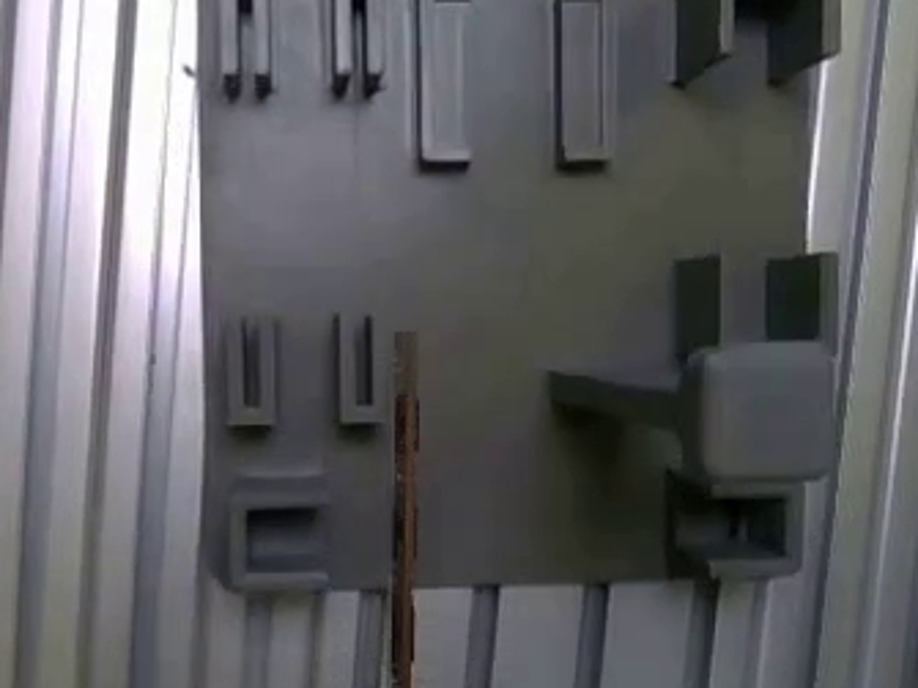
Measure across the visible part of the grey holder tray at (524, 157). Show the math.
Physical size ~ 19.9 cm
Edge pixels: (204, 267), (831, 267)
Apparent size = 831 - 204 = 627 px
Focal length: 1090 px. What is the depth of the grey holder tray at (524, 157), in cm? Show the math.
Depth = focal length * physical size / apparent size = 1090 * 19.9 / 627 = 34.6 cm
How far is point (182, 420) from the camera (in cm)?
37.0
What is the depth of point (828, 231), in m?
0.38
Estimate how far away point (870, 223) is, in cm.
37.6
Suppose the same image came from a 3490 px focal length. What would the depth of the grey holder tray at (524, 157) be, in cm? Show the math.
Depth = focal length * physical size / apparent size = 3490 * 19.9 / 627 = 110.8 cm
